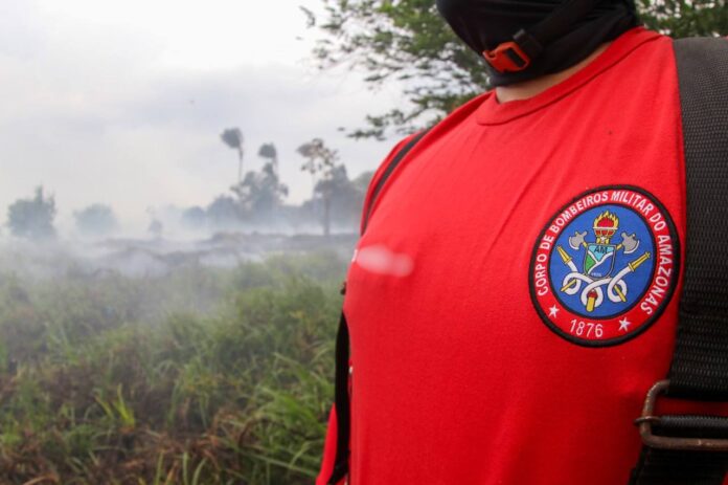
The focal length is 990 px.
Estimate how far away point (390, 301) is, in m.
0.67
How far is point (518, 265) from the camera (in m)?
0.59
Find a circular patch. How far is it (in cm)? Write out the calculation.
Position in the image: (605, 266)
Opposite edges: (563, 335), (649, 195)
Span in pixels = √((649 - 563)² + (335 - 195)²) = 164 px
Real span ≈ 9.2 cm
Depth = focal length · real span / span in pixels = 990 · 9.2 / 164 = 55.5 cm
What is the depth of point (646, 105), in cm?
59.4
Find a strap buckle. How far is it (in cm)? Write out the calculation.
Position in the image: (507, 58)
Opposite edges: (483, 56), (530, 60)
Span in pixels = √((530 - 483)² + (60 - 56)²) = 47 px
Real span ≈ 3.2 cm
Depth = focal length · real span / span in pixels = 990 · 3.2 / 47 = 67.4 cm
